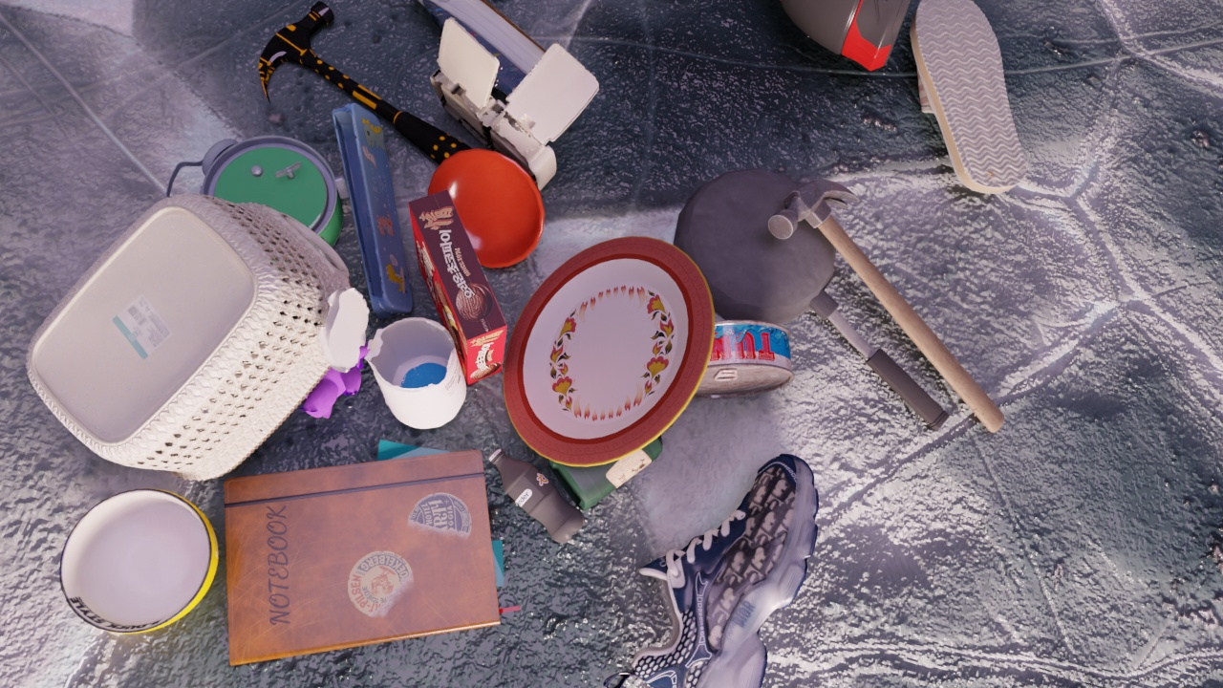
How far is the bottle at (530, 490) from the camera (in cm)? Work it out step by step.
Edges: (492, 452), (575, 534)
Physical size ~ 10.9 cm
Size in the image = sqrt((575 - 492)**2 + (534 - 452)**2) = 117 px
Focal length ~ 880 px
Depth = focal length * physical size / size in the image = 880 * 10.9 / 117 = 82.0 cm
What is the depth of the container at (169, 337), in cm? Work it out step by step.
Edges: (296, 219), (98, 456)
Physical size ~ 26.0 cm
Size in the image = sqrt((296 - 98)**2 + (456 - 219)**2) = 309 px
Depth = focal length * physical size / size in the image = 880 * 26.0 / 309 = 74.0 cm
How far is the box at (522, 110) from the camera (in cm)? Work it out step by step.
Edges: (444, 23), (569, 126)
Physical size ~ 15.9 cm
Size in the image = sqrt((569 - 444)**2 + (126 - 23)**2) = 162 px
Depth = focal length * physical size / size in the image = 880 * 15.9 / 162 = 86.4 cm
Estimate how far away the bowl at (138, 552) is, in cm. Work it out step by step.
Edges: (61, 560), (218, 560)
Physical size ~ 13.4 cm
Size in the image = 218 - 61 = 157 px
Depth = focal length * physical size / size in the image = 880 * 13.4 / 157 = 75.1 cm
